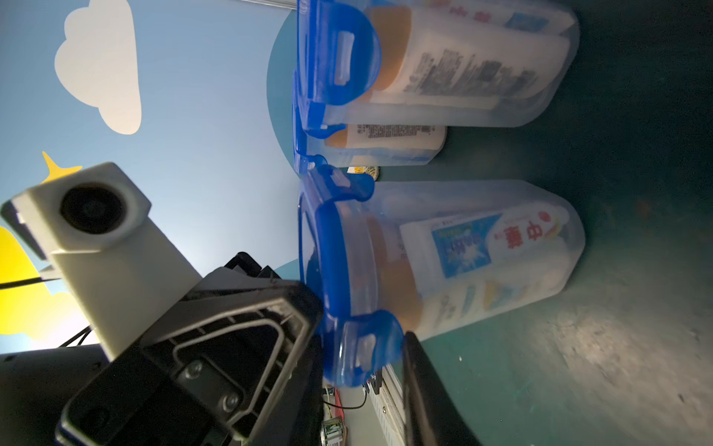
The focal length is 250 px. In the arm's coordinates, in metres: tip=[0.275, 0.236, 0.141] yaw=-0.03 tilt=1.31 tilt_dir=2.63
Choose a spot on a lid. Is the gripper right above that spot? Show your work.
Lid: at (360, 339)
Going straight down, the gripper lands at: (599, 312)
Offset right in the picture ≈ 0.009 m, after correcting for the viewing angle (in raw pixels, the point is left of the landing spot)
Offset up in the picture ≈ 0.008 m, after correcting for the viewing angle (in raw pixels, the point is below the landing spot)
Picture right, in the arm's axes = (cos(yaw), sin(yaw)) = (cos(-0.03), sin(-0.03)) = (1.000, -0.030)
Picture up, in the arm's axes = (-sin(yaw), cos(yaw)) = (0.030, 1.000)
Move = offset right * picture right + offset up * picture up = 0.009 * (1.000, -0.030) + 0.008 * (0.030, 1.000) = (0.009, 0.008) m
Goal = tip + move = (0.275, 0.236) + (0.009, 0.008) = (0.284, 0.244) m
Length of the move = sqrt(0.009^2 + 0.008^2) = 0.012 m
Lined up (within 0.02 m)? 0.012 < 0.02, so yes
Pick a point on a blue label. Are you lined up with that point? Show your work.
Blue label: at (464, 256)
Going straight down, the gripper lands at: (599, 312)
Offset right in the picture ≈ 0.001 m
Offset up in the picture ≈ 0.032 m
Picture right, in the arm's axes = (cos(yaw), sin(yaw)) = (cos(-0.03), sin(-0.03)) = (1.000, -0.030)
Picture up, in the arm's axes = (-sin(yaw), cos(yaw)) = (0.030, 1.000)
Move = offset right * picture right + offset up * picture up = 0.001 * (1.000, -0.030) + 0.032 * (0.030, 1.000) = (0.002, 0.032) m
Goal = tip + move = (0.275, 0.236) + (0.002, 0.032) = (0.277, 0.268) m
Length of the move = sqrt(0.002^2 + 0.032^2) = 0.032 m
Lined up (within 0.02 m)? 0.032 >= 0.02, so no
